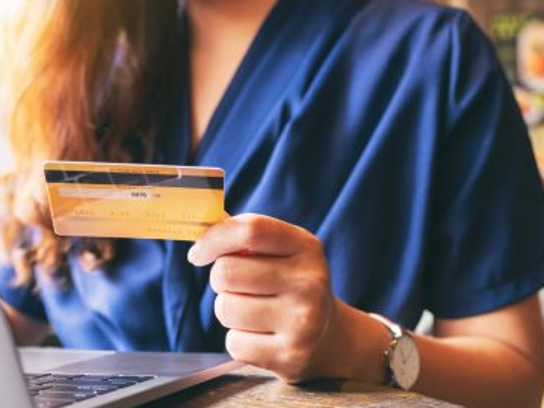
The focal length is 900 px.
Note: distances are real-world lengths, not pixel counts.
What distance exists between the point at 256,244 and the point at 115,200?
10cm

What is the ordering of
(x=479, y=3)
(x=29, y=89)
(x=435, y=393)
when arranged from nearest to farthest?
1. (x=435, y=393)
2. (x=29, y=89)
3. (x=479, y=3)

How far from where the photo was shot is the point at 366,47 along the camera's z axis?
3.30 ft

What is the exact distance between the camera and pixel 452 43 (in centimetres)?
98

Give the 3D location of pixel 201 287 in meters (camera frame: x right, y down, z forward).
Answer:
(-0.07, 0.09, 0.95)

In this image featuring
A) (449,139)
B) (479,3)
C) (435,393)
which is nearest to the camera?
(435,393)

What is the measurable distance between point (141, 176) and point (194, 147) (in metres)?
0.56

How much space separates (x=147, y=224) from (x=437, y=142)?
19.4 inches

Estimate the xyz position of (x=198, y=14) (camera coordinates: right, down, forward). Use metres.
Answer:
(-0.09, -0.24, 1.14)

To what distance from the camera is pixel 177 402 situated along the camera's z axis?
23.5 inches

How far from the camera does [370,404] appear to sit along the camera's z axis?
1.91ft

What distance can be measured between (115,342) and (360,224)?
314mm

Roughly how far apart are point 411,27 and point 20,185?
0.52 metres

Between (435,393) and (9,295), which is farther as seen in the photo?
(9,295)

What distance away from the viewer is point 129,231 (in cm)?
53

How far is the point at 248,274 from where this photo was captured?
0.58 metres

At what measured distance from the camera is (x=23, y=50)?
115 cm

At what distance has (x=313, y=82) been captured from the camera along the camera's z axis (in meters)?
0.99

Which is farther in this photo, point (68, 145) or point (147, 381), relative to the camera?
point (68, 145)

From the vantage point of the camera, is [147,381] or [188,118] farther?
[188,118]

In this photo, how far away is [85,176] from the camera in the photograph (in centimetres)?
51

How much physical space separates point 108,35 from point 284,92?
301mm

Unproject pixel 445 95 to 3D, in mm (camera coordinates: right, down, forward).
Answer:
(185, -116, 963)
